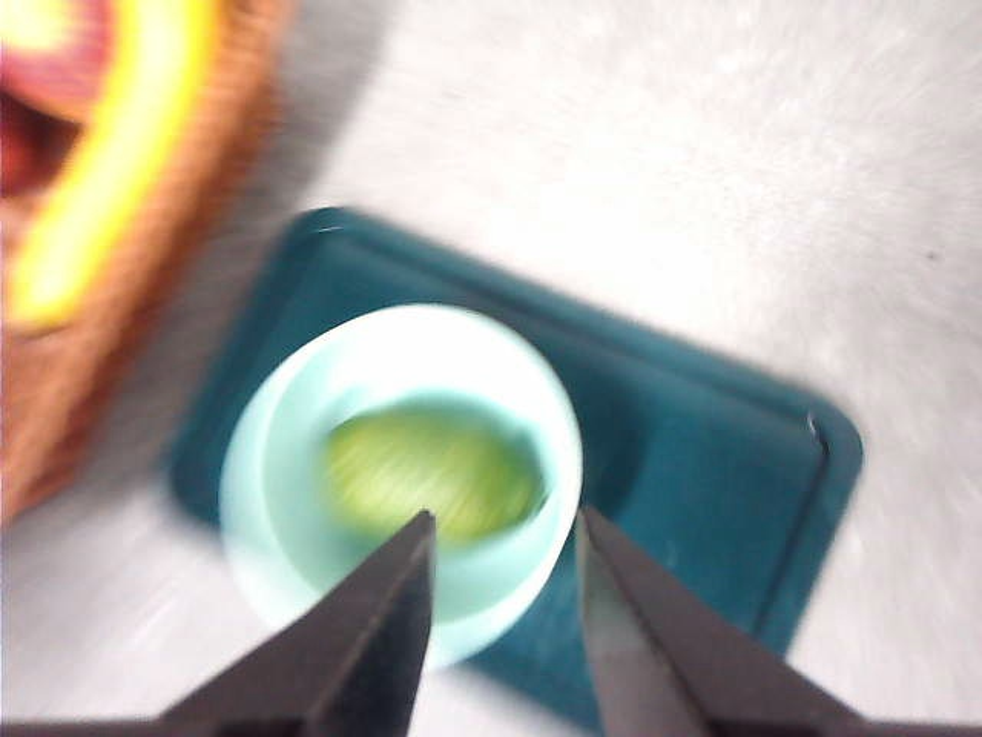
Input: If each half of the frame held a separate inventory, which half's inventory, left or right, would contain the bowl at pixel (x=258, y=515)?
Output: Left.
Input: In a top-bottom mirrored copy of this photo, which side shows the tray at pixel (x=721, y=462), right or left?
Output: Right.
